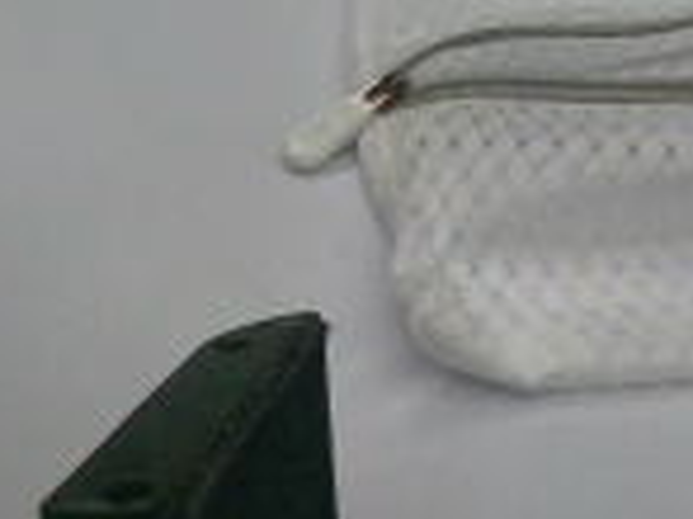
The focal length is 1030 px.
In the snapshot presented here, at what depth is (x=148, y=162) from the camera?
23.0cm

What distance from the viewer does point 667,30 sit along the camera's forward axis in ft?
0.800

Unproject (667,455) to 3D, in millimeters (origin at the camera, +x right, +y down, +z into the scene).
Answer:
(53, 32, 161)

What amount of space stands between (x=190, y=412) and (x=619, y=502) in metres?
0.094

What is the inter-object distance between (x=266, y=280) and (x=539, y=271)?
0.052m

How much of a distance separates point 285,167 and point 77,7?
0.285ft

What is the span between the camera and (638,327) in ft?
0.590

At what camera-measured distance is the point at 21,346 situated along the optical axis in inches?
7.67

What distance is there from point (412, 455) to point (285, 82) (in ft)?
0.360

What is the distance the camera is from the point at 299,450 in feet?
0.301

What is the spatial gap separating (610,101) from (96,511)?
176 mm

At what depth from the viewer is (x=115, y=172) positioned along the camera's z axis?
22.8 cm

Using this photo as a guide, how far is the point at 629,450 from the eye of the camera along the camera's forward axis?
0.163m

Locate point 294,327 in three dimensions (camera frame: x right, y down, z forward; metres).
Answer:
(-0.004, 0.007, 0.101)

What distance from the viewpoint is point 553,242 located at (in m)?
0.196

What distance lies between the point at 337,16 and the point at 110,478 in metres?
0.205

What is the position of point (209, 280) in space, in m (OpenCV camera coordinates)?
(-0.024, 0.004, 0.202)

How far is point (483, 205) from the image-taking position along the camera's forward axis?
0.676 ft
